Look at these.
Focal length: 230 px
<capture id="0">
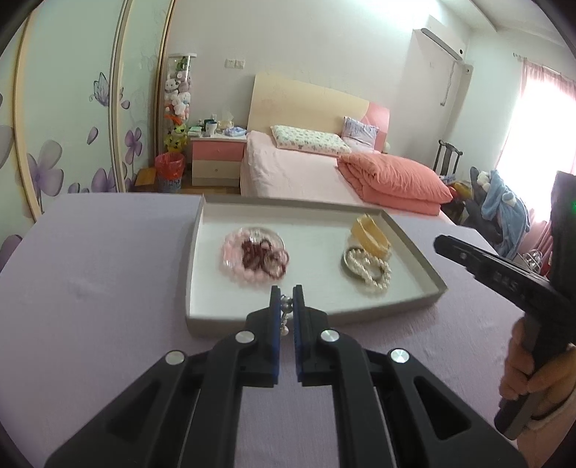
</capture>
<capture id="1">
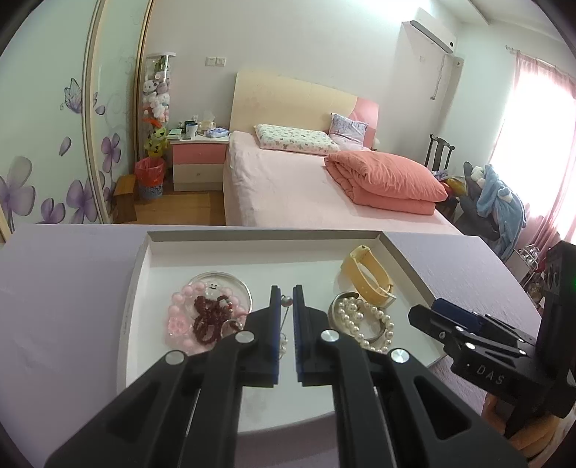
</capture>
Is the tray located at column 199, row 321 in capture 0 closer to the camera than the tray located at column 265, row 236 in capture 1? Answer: yep
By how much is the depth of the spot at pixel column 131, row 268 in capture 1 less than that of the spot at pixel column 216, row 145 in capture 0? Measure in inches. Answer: 58.1
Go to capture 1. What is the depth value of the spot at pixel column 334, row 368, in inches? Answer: 2.5
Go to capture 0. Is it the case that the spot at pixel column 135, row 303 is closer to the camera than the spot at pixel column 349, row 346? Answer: nope
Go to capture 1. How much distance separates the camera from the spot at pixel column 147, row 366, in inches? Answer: 5.4
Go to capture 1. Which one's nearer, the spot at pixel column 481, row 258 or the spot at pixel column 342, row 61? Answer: spot at pixel column 481, row 258
